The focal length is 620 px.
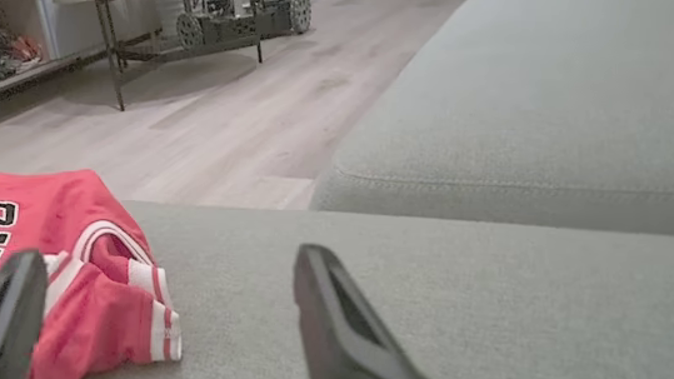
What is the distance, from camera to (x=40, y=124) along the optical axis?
220.9 cm

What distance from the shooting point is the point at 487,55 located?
0.913 meters

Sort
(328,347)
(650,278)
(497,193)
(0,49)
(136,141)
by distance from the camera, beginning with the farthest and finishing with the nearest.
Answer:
(0,49) > (136,141) > (497,193) > (650,278) > (328,347)

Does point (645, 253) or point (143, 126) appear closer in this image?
point (645, 253)

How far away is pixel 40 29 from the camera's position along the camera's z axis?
250.4 centimetres

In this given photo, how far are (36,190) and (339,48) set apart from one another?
2.460m

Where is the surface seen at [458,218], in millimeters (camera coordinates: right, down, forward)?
(108, 28, 628)

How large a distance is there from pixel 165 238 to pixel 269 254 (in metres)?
0.095

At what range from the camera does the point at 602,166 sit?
0.612 meters

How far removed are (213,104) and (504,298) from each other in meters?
1.949

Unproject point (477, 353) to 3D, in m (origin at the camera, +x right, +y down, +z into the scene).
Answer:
(0.065, 0.079, 0.323)

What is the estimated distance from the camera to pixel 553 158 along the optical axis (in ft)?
2.075

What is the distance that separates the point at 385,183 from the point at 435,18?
2649mm

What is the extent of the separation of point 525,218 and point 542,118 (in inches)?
4.95

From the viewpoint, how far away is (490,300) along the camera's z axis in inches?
14.40

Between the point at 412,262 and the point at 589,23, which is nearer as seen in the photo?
the point at 412,262

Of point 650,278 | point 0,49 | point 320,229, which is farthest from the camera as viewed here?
point 0,49

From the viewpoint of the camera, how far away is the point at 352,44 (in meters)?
2.849

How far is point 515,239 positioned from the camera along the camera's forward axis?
0.441 m

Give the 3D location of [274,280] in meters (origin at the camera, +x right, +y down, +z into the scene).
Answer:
(-0.039, 0.058, 0.398)

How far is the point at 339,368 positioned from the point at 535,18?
108.7 centimetres

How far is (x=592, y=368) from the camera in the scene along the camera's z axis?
1.024ft
